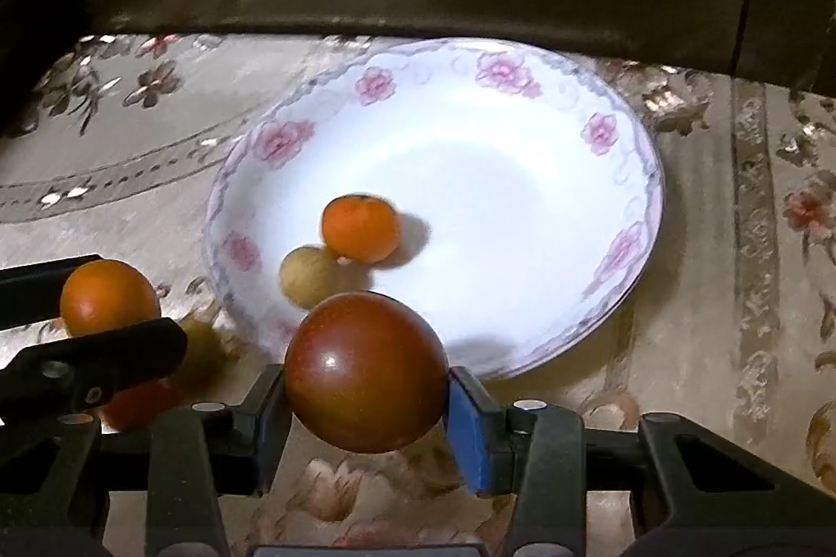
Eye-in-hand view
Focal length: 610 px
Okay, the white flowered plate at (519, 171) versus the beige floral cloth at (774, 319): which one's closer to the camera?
beige floral cloth
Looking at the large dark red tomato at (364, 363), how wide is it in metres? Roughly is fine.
0.03
